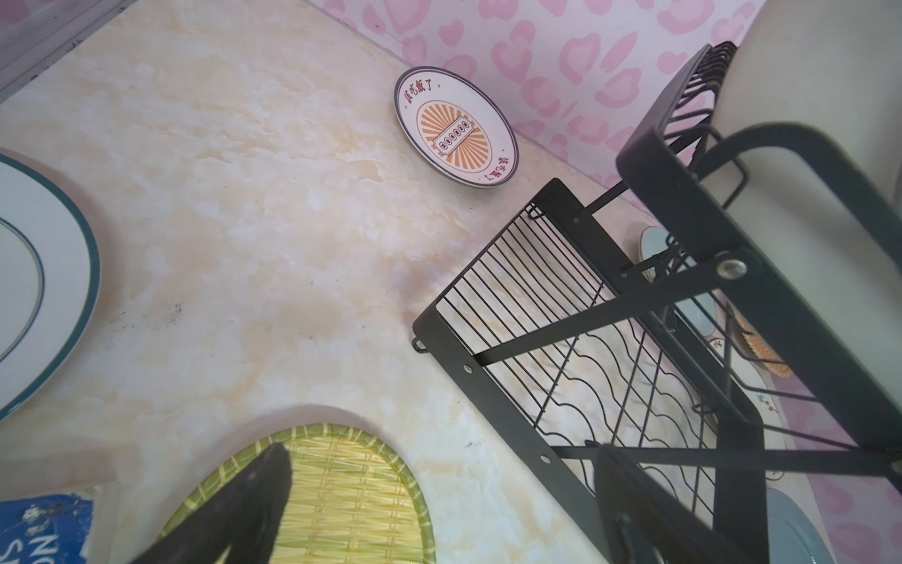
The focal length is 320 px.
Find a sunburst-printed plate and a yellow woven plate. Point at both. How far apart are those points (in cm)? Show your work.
Sunburst-printed plate: pixel (455, 126), depth ≈ 47.1 cm
Yellow woven plate: pixel (355, 515), depth ≈ 23.1 cm
Offset in the image plane ≈ 38.7 cm
Depth offset = 47.1 - 23.1 = 24.0 cm
Distance = √(offset in the image plane² + depth offset²) = √(38.7² + 24.0²) = 45.5 cm
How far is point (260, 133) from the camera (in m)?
0.328
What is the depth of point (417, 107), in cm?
44.6
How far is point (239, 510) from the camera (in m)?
0.071
